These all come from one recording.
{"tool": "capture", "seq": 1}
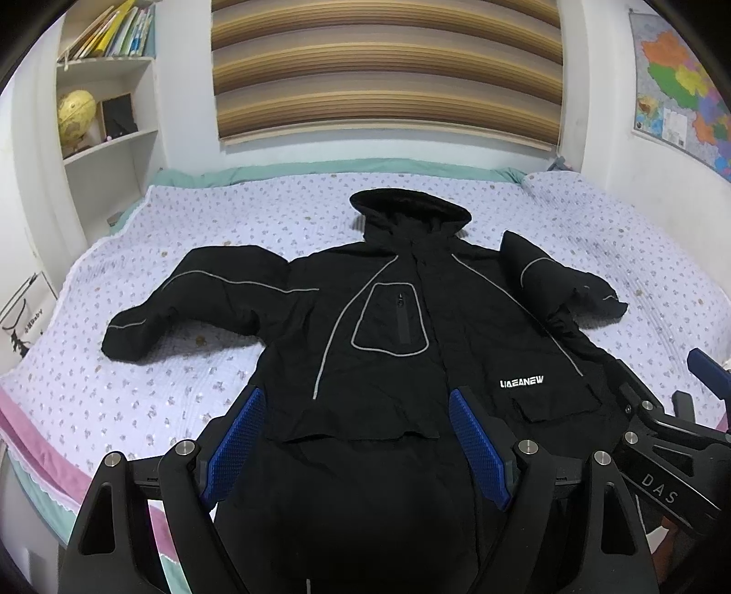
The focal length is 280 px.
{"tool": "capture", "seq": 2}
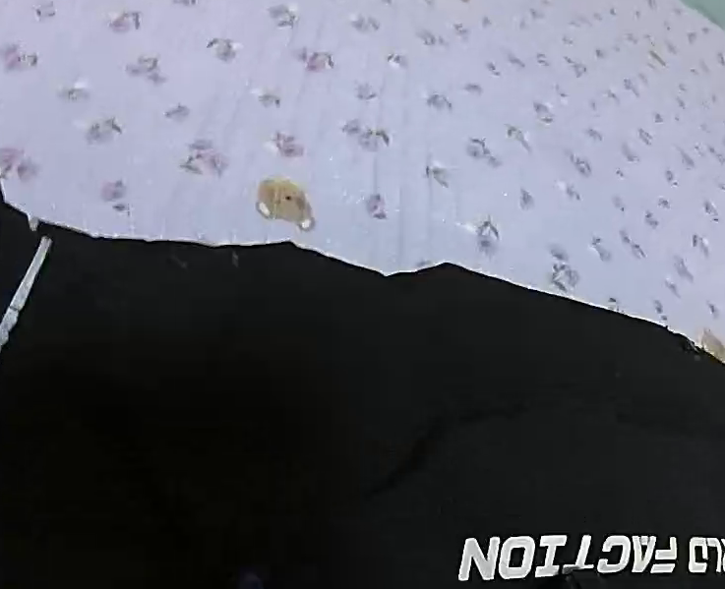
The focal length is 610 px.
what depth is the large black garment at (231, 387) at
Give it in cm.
13.9
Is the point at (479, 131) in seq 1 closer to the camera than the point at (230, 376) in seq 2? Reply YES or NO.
NO
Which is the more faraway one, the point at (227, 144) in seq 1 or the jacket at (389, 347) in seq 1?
point at (227, 144) in seq 1
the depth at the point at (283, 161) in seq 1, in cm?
95.8
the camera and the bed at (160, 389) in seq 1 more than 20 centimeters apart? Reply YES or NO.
YES
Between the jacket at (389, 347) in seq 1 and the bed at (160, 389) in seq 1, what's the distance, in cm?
33.8
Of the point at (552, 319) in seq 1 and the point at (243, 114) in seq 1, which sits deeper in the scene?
point at (243, 114) in seq 1
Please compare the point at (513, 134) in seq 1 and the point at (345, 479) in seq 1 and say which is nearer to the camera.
point at (345, 479) in seq 1
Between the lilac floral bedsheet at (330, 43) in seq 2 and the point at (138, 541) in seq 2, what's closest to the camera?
point at (138, 541) in seq 2
